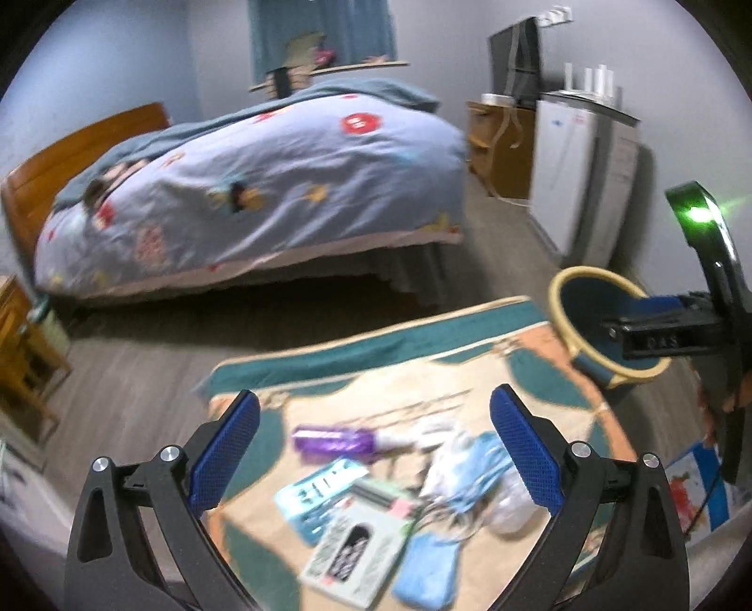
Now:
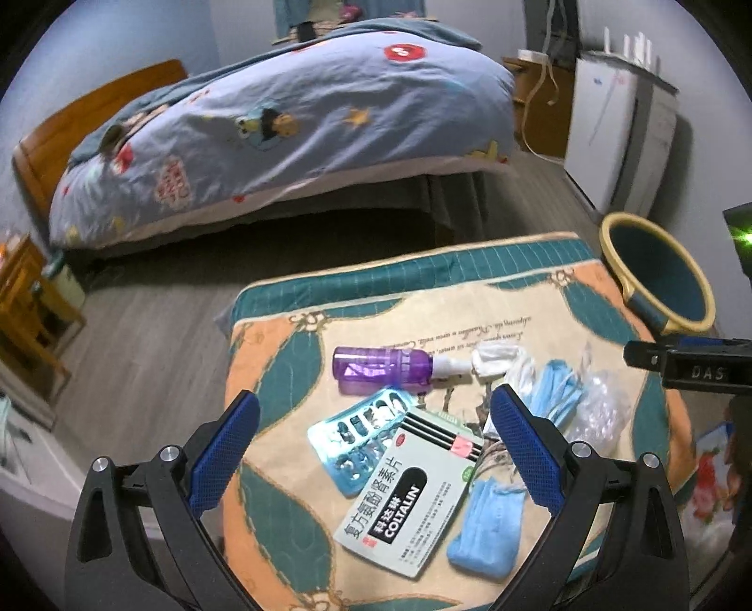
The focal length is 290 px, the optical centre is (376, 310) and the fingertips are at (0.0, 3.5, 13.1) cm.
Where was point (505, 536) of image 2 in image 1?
[441, 579]
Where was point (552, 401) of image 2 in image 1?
[481, 469]
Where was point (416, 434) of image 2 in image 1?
[363, 497]
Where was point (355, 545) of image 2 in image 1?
[315, 584]
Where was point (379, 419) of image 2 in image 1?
[332, 485]
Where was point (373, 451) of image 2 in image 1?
[328, 511]
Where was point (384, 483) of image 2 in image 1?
[336, 536]
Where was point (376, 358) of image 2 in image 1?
[330, 434]
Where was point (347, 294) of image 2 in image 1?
[307, 375]
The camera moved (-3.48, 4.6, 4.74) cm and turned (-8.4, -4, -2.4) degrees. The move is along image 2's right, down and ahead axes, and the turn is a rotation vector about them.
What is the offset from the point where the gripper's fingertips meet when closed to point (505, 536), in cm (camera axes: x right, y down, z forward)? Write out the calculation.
Match in image 1: (441, 579)
Lens distortion: too large to triangulate
Depth ≈ 14.4 cm
Right of the camera ≈ 9.2 cm
Down from the camera ≈ 16.2 cm
From the fingertips = (right, down, depth) − fingertips = (9.2, 16.2, 14.4) − (0.0, 3.5, 13.1) = (9.2, 12.7, 1.3) cm
Would the fingertips close on that exact spot? no
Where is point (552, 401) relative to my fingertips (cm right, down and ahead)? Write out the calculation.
Match in image 1: (481, 469)
Lens distortion: too large to triangulate
Depth ≈ 19.8 cm
Right of the camera ≈ 14.5 cm
Down from the camera ≈ 7.5 cm
From the fingertips = (right, down, depth) − fingertips = (14.5, 7.5, 19.8) − (0.0, 3.5, 13.1) = (14.5, 4.0, 6.7) cm
Would the fingertips close on that exact spot? no
